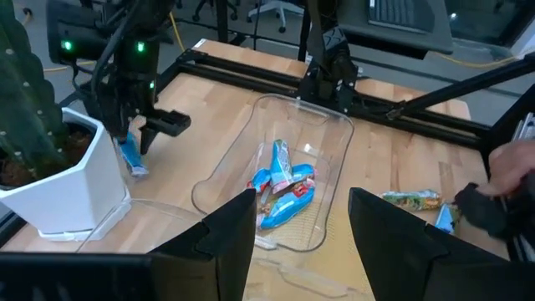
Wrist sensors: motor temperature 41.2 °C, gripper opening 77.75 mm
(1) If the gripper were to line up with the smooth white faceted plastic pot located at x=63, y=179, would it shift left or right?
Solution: left
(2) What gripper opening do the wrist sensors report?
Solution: 77.75 mm
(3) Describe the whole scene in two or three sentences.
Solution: A wooden tabletop holds a clear plastic tray with a few blue wrapped packets in it, and a potted cactus stands on the left. Black robot arms and a black metal frame surround the work area, and the dark gripper jaws of the camera's own arm show at the bottom. On the right, a hand reaches in near more wrapped packets.
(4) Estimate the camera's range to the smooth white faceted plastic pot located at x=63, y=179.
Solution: around 0.299 m
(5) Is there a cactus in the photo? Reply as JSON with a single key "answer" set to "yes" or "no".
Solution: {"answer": "yes"}
